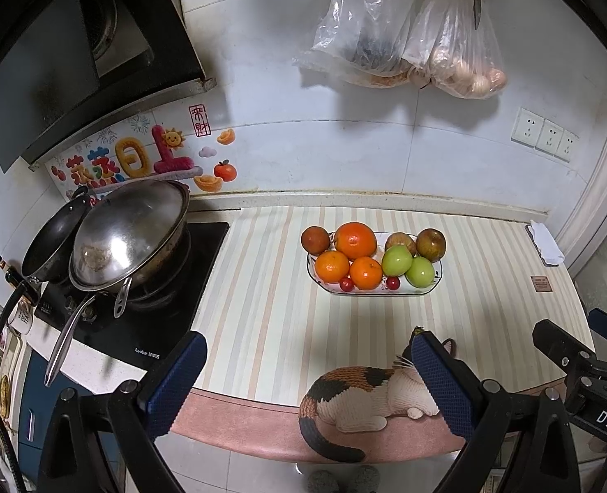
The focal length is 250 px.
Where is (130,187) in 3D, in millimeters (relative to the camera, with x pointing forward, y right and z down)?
(450, -380, -134)

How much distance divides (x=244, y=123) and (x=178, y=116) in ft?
0.544

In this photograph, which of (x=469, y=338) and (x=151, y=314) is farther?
(x=151, y=314)

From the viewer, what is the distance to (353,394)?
1.124 feet

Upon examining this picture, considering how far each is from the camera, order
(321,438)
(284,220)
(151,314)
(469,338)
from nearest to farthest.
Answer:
(321,438)
(469,338)
(151,314)
(284,220)

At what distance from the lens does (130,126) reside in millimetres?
489

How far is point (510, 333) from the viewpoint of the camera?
36.3 centimetres

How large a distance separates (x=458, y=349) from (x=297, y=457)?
331mm

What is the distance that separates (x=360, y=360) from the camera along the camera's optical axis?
1.251 ft

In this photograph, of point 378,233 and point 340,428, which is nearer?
point 340,428

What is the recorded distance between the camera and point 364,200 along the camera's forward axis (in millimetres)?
616

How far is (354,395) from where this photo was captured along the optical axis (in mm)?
342

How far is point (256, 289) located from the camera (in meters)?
0.492

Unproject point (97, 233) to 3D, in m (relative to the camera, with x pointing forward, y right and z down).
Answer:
(0.354, -0.384, -0.030)

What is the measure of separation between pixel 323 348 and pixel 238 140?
47.5 cm

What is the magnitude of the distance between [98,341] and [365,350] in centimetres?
58.5

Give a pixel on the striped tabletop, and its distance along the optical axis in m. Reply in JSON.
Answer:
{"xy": [265, 309], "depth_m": 0.460}

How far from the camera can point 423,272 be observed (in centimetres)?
42.3

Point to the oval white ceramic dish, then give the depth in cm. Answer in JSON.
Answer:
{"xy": [437, 279], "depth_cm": 44.2}
